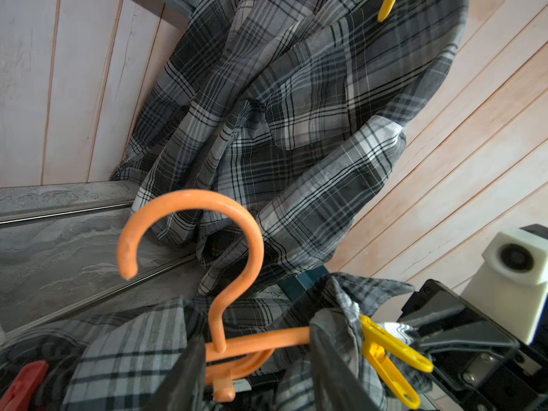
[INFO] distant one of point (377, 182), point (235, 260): point (235, 260)
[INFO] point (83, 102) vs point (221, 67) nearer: point (221, 67)
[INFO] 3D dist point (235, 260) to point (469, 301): 28.0 cm
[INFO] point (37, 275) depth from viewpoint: 30.4 cm
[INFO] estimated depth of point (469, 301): 21.0 cm
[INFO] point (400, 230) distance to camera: 67.6 cm
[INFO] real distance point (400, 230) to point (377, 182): 46.3 cm
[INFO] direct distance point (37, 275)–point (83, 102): 27.0 cm
